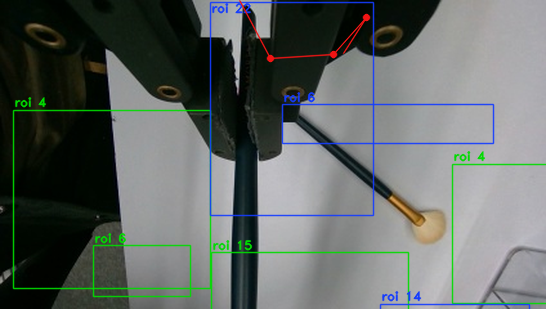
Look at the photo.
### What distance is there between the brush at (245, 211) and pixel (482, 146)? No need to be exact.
It's about 185 mm.

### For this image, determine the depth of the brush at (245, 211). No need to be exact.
About 84 mm.

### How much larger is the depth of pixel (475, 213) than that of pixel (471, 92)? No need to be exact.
By about 30 mm.

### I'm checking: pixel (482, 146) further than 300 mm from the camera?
Nope

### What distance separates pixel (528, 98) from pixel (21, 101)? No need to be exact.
Roughly 398 mm.

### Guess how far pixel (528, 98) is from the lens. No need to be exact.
177 mm from the camera.

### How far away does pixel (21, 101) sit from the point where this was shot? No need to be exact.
Maybe 249 mm.

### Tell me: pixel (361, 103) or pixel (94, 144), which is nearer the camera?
It's pixel (361, 103).

